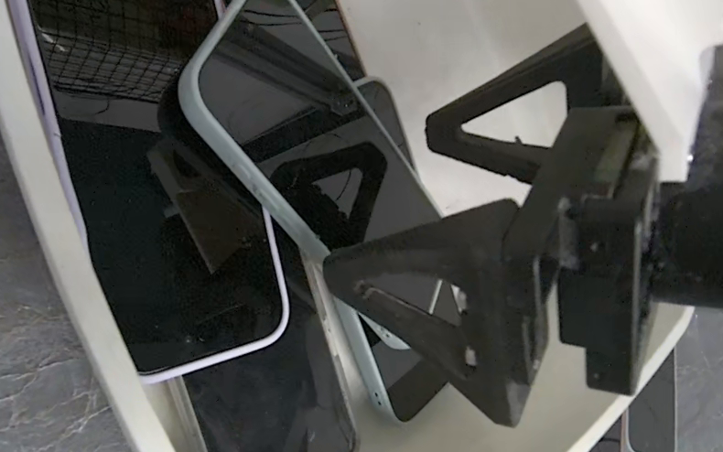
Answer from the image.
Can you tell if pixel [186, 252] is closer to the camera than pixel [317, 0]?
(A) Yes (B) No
(A) Yes
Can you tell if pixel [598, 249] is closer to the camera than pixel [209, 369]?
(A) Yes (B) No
(A) Yes
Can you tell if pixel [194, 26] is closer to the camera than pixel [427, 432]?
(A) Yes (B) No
(A) Yes
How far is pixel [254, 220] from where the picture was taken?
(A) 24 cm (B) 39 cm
(A) 24 cm
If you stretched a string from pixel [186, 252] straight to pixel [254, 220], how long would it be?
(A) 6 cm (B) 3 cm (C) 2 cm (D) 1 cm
(B) 3 cm
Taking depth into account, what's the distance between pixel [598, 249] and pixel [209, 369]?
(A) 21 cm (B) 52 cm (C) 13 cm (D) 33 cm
(C) 13 cm
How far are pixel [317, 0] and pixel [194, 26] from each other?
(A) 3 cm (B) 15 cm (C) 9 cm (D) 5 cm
(C) 9 cm
